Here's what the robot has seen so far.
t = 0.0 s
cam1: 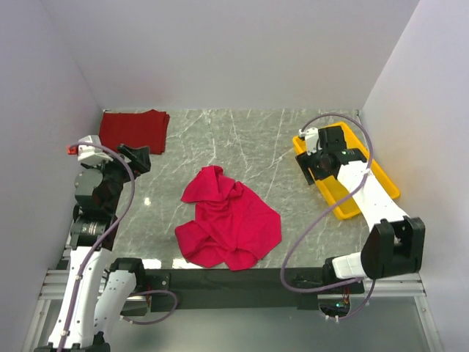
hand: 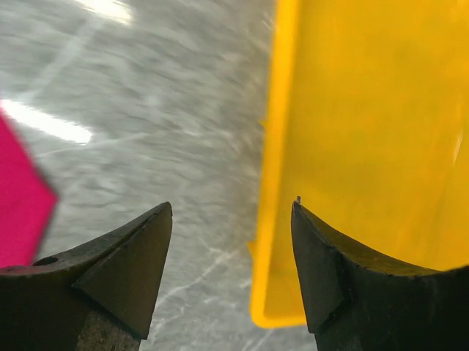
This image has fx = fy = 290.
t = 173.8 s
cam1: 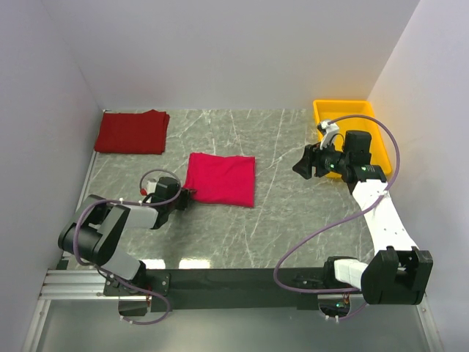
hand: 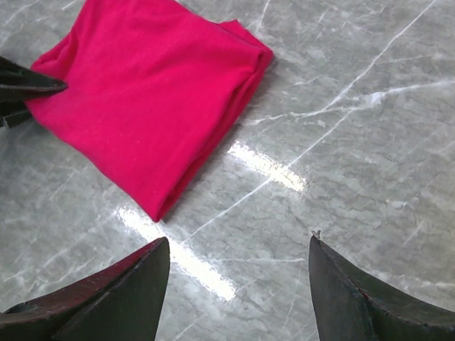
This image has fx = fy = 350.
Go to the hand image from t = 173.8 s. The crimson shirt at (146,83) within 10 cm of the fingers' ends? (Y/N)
N.
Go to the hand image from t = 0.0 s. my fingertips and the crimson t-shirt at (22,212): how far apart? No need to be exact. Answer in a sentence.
The fingertips are 21 cm from the crimson t-shirt at (22,212).
